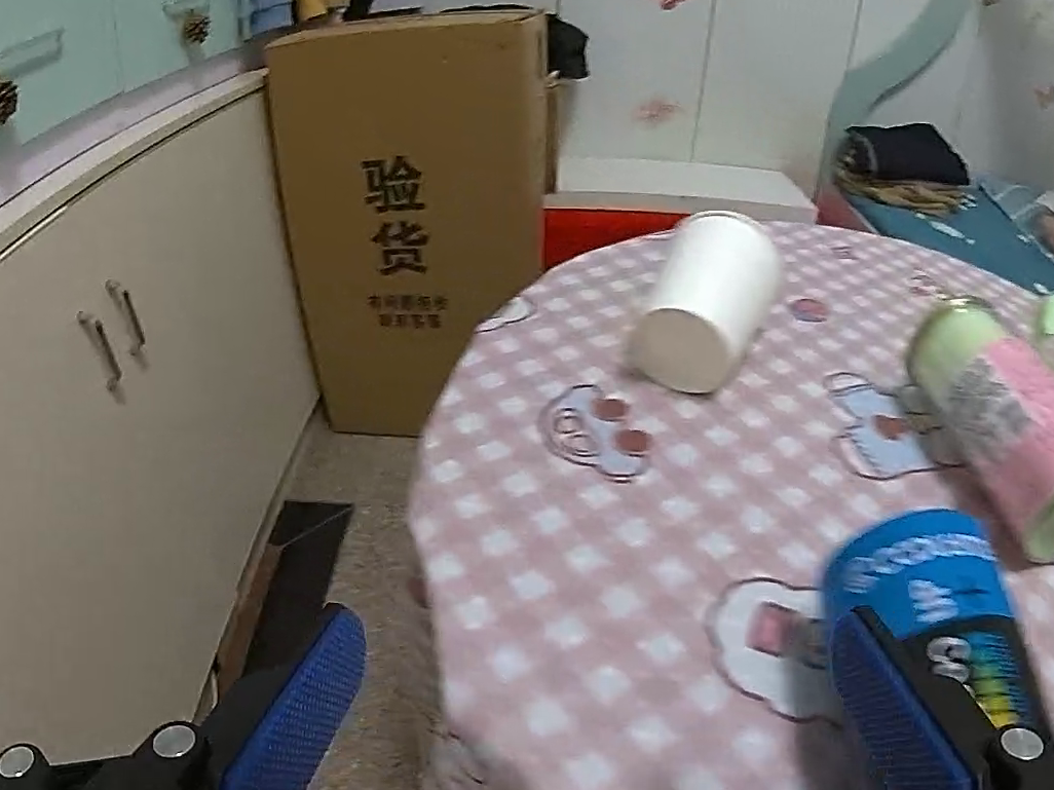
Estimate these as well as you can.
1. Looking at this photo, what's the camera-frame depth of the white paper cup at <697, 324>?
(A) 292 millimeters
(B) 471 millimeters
(A)
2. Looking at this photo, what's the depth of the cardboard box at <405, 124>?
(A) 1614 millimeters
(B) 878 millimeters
(B)
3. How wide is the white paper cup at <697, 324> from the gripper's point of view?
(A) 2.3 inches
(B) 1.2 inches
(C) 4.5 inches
(A)
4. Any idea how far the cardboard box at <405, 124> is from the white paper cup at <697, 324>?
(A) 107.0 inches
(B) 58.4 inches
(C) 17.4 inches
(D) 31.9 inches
(D)
